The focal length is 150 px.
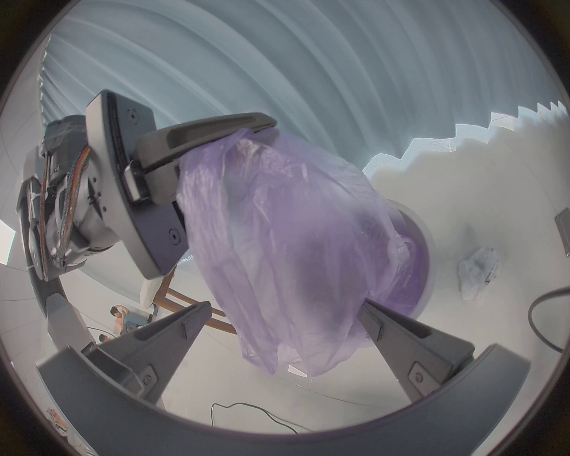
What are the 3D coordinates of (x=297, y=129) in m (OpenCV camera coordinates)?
(0.050, -0.371, 0.512)

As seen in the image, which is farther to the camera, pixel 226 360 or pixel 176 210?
pixel 226 360

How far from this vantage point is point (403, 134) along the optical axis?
0.40 meters

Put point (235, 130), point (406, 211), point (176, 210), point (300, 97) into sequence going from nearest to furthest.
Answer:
1. point (235, 130)
2. point (176, 210)
3. point (406, 211)
4. point (300, 97)

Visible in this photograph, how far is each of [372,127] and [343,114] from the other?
116mm

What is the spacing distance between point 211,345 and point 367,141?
48.93 inches

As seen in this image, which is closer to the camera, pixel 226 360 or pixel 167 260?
pixel 167 260

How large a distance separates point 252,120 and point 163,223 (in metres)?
0.07

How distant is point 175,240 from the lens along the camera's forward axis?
78mm

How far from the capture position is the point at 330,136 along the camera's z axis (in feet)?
1.46

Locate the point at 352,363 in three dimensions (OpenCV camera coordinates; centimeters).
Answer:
(16.8, 32.9, 28.2)

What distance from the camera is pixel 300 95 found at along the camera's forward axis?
0.35 meters

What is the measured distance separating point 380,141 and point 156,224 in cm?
66.3

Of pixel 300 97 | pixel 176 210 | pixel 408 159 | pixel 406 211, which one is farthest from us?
pixel 408 159

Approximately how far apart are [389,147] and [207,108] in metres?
0.71

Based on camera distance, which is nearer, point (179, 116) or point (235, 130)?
point (235, 130)

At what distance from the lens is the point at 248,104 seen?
0.42 m

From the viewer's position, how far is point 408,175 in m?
0.43

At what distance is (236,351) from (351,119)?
1.02 m

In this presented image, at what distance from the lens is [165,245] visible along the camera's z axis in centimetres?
7.0

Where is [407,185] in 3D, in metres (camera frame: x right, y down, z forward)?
(0.412, -0.147, 0.420)

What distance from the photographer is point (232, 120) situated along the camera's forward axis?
5.9cm

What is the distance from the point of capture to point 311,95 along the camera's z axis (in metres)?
0.36
